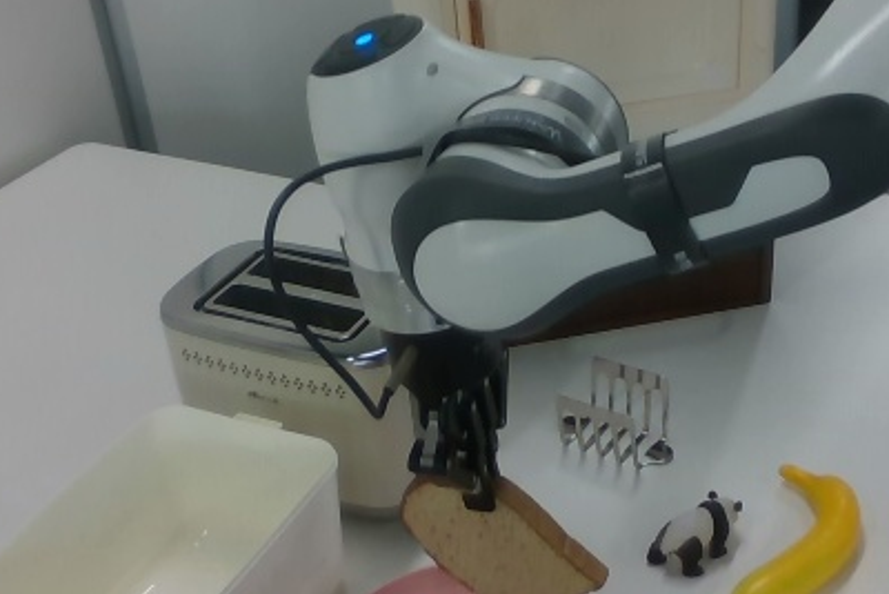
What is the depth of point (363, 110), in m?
0.737
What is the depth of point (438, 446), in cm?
87.4
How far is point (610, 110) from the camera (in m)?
0.751
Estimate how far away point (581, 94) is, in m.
0.739
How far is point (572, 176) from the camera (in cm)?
65.5
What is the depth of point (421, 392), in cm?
86.4
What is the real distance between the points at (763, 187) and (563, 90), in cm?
15.4
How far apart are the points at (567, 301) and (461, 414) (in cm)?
22.6
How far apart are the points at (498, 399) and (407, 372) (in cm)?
10.9
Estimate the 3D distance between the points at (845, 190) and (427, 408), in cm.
34.1
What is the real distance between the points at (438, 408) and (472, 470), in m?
0.065
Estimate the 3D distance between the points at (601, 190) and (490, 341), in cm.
23.7
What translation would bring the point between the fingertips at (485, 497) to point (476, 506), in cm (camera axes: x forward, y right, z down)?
-2.0, -0.7, 0.4
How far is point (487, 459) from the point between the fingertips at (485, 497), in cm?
3.4
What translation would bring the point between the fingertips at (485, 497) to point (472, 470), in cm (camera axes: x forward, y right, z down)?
-5.6, -1.0, -2.6
